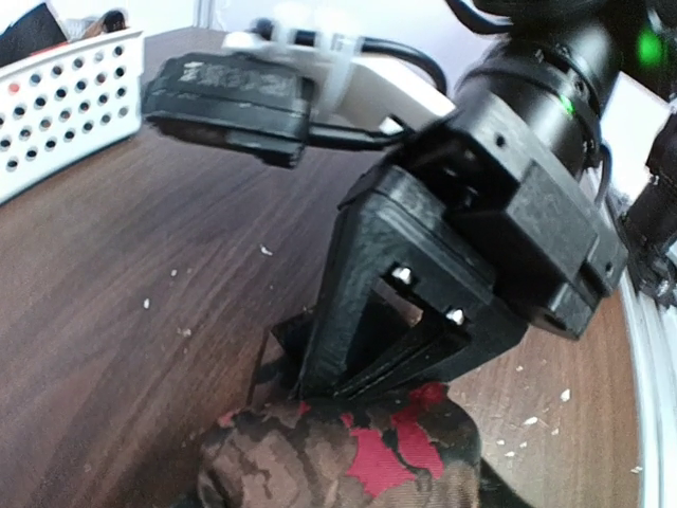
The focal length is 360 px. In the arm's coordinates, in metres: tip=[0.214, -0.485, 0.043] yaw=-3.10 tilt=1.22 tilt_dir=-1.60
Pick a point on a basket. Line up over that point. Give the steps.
Basket: pixel (69, 97)
Where the gripper would land: (351, 449)
Gap right in the picture ≈ -0.188 m
Gap up in the picture ≈ 0.160 m
Picture right, in the arm's axes = (cos(yaw), sin(yaw)) = (cos(-3.10), sin(-3.10)) = (-0.999, -0.042)
Picture up, in the arm's axes = (-sin(yaw), cos(yaw)) = (0.042, -0.999)
Move = gap right · picture right + gap up · picture up = -0.188 · (-0.999, -0.042) + 0.160 · (0.042, -0.999) = (0.195, -0.152) m
Goal = tip + move = (0.214, -0.485) + (0.195, -0.152) = (0.409, -0.637) m
Length of the move = √(0.195² + (-0.152)²) = 0.247 m
Lined up before moving (within 0.02 m)? 0.247 ≥ 0.02, so no
